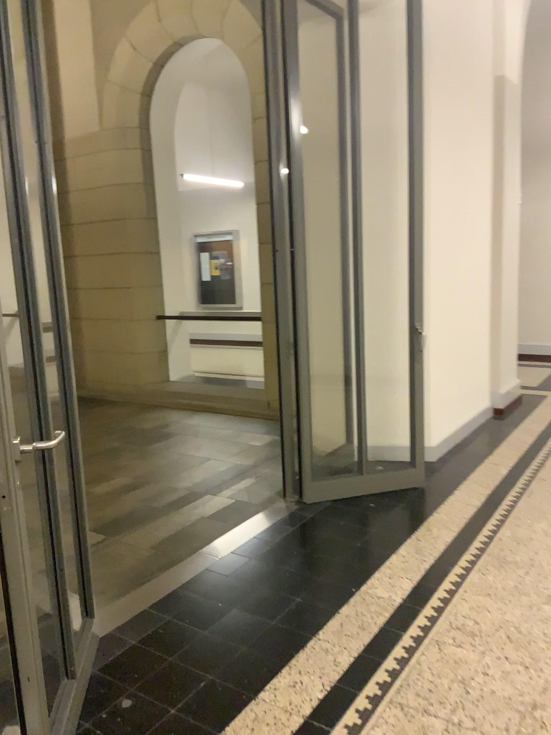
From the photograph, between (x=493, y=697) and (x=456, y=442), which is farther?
(x=456, y=442)

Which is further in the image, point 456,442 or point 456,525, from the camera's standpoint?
point 456,442

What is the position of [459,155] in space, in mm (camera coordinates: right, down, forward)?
(1382, -1527, 4566)

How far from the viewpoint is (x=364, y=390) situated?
4516 mm

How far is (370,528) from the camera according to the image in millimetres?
3391

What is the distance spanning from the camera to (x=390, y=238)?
4.29 m

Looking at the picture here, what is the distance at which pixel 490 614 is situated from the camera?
2.54 metres

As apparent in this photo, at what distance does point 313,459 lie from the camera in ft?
14.0

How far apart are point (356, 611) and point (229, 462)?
216cm

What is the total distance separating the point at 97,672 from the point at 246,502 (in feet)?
5.49

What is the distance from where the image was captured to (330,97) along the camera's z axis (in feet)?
13.9

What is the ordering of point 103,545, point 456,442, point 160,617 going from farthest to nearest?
1. point 456,442
2. point 103,545
3. point 160,617

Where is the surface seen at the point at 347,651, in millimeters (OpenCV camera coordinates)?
(278, 1113, 2326)

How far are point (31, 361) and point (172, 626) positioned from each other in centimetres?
132

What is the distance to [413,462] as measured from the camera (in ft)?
13.8

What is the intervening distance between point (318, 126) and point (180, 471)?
8.72 feet

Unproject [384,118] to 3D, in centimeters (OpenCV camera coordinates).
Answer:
(75, -165, 418)

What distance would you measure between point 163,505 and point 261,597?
1.28 metres

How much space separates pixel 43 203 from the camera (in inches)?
72.0

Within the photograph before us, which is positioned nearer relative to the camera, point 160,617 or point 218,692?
point 218,692

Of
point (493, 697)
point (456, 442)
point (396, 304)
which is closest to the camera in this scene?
point (493, 697)

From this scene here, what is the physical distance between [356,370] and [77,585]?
272 centimetres

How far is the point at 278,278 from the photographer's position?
3.61m
